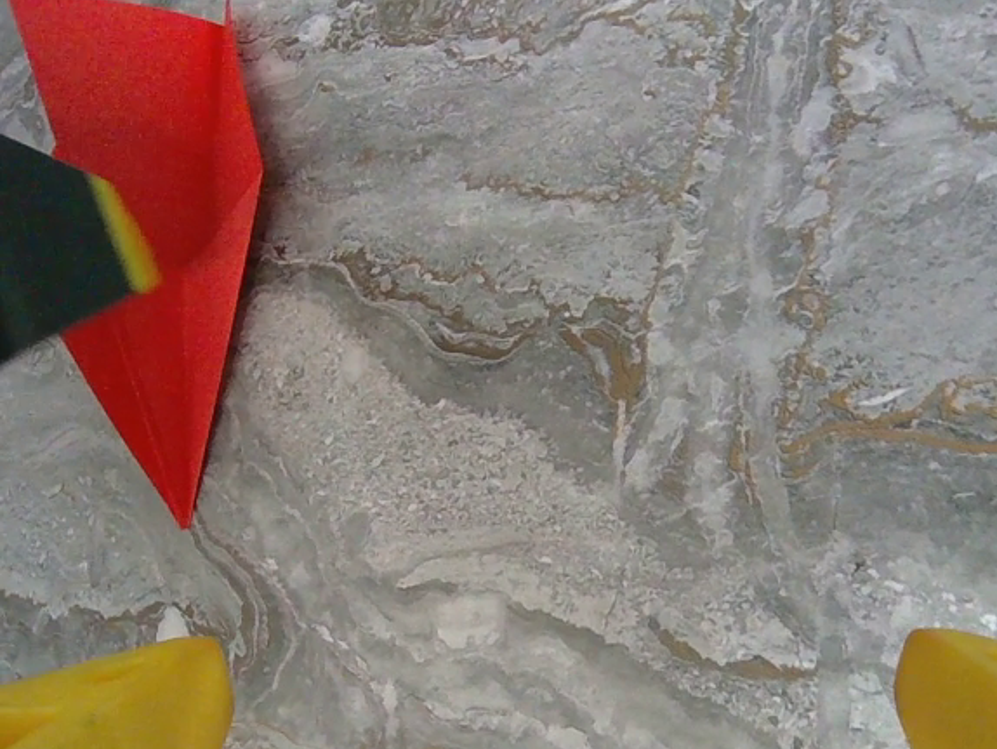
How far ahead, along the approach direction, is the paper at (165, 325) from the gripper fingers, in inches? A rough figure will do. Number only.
7
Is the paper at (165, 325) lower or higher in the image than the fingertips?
higher
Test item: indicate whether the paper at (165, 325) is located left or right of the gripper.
left
